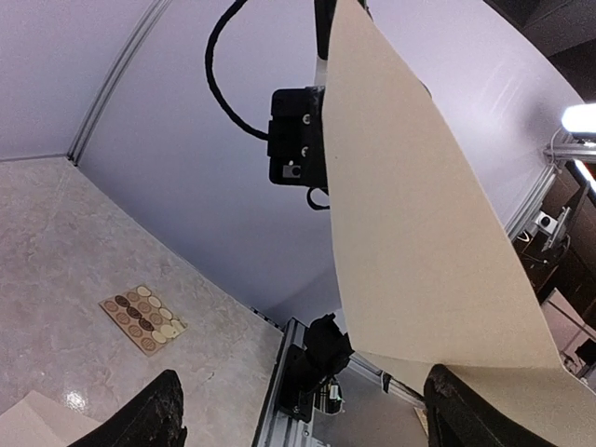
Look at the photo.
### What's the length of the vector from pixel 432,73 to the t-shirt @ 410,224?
No t-shirt in view.

